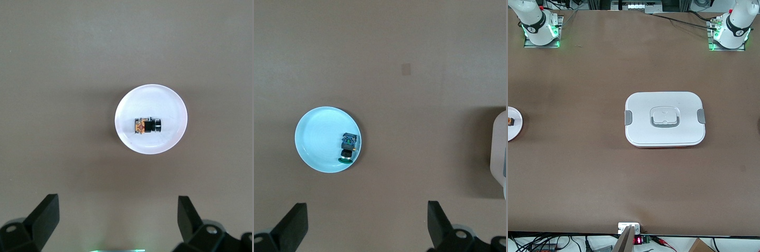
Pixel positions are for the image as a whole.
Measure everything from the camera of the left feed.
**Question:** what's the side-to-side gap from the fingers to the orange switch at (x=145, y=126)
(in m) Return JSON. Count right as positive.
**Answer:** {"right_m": 0.044}

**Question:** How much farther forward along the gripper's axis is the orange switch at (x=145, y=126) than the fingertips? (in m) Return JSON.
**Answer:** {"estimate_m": 0.345}

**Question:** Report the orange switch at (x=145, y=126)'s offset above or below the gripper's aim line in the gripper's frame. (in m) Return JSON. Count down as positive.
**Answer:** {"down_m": -0.020}

